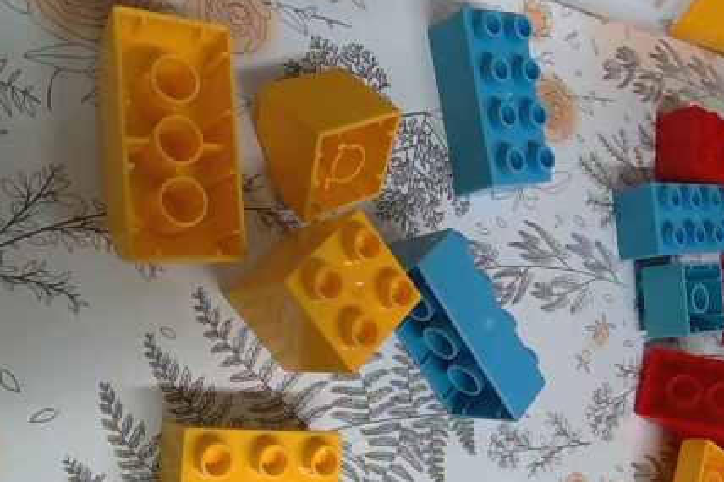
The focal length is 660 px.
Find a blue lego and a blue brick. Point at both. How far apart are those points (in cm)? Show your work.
Blue lego: pixel (662, 217), depth ≈ 28.2 cm
Blue brick: pixel (486, 71), depth ≈ 22.8 cm
Difference in the image plane ≈ 10.0 cm
Depth difference = 28.2 - 22.8 = 5.4 cm
Straight-line distance = √(difference in the image plane² + depth difference²) = √(10.0² + 5.4²) = 11.4 cm
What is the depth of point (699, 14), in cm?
27.3
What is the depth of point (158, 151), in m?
0.166
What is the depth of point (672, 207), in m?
0.277
